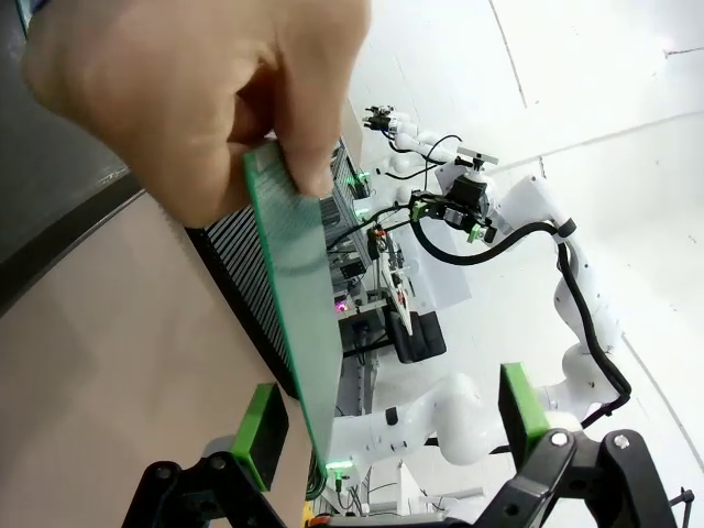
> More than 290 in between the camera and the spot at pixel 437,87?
Nope
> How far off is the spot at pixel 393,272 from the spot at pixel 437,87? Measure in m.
Roughly 2.210 m
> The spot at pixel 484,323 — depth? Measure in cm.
Roughly 410.0 cm
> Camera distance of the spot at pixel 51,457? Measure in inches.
Roughly 7.4 in
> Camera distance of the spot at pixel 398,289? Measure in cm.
Roughly 263.6 cm
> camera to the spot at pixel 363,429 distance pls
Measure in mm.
Roughly 841 mm
